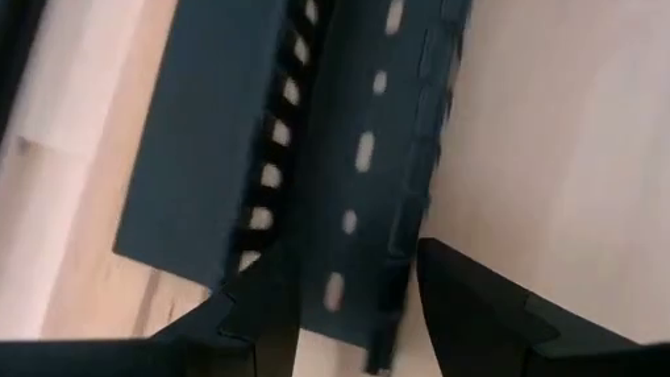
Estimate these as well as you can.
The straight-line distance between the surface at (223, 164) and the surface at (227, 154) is 4 millimeters.
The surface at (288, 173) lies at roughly 150 millimeters from the camera.
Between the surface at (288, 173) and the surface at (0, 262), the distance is 144 millimeters.
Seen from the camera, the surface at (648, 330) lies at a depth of 123 millimeters.
